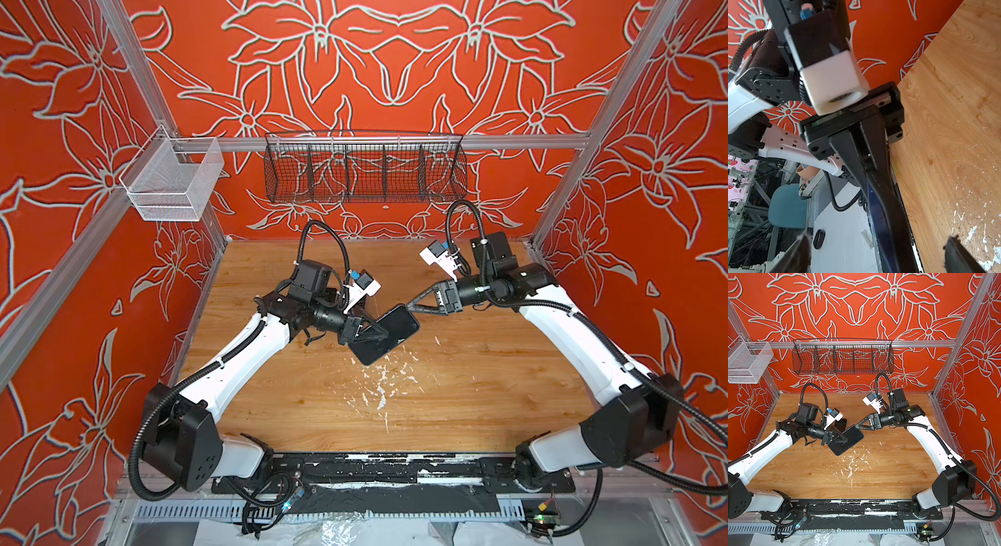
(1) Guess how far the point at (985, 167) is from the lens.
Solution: Depth: 14 in.
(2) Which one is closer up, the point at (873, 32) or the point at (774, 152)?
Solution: The point at (774, 152).
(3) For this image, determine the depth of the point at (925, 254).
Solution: 16 in or so.
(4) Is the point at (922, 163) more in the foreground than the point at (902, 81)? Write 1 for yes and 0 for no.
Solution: 1
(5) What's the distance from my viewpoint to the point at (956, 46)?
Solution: Approximately 21 in.
